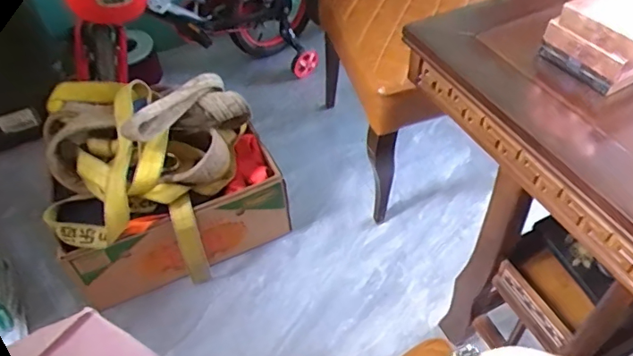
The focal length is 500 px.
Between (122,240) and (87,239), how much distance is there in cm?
7.3

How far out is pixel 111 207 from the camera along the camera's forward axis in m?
1.091

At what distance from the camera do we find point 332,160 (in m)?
1.491

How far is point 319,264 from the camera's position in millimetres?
1272

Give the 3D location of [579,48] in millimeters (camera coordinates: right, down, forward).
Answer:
(292, -143, 552)

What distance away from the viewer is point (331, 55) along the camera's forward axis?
161.2cm

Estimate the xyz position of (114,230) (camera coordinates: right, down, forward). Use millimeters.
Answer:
(-436, 113, 1075)

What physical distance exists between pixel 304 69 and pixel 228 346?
3.443ft

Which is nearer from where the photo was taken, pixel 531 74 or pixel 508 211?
pixel 531 74

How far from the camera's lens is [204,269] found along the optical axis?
4.078ft

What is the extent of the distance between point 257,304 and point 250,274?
10.0 centimetres

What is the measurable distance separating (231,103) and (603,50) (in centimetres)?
77.8

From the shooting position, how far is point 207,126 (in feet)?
3.986

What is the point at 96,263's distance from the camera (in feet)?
3.626

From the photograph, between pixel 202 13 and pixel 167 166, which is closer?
pixel 167 166

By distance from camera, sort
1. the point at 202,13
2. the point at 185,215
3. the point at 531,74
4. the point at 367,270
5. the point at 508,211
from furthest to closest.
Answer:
the point at 202,13
the point at 367,270
the point at 185,215
the point at 508,211
the point at 531,74

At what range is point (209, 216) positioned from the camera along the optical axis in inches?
45.99

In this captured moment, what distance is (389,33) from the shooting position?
1.148 meters

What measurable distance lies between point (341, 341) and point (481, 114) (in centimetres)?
68.9

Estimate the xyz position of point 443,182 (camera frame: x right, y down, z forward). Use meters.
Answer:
(0.366, 0.012, 1.430)

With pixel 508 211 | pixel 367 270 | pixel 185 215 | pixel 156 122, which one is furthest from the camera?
pixel 367 270

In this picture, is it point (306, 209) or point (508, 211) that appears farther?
point (306, 209)

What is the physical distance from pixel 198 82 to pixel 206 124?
122mm
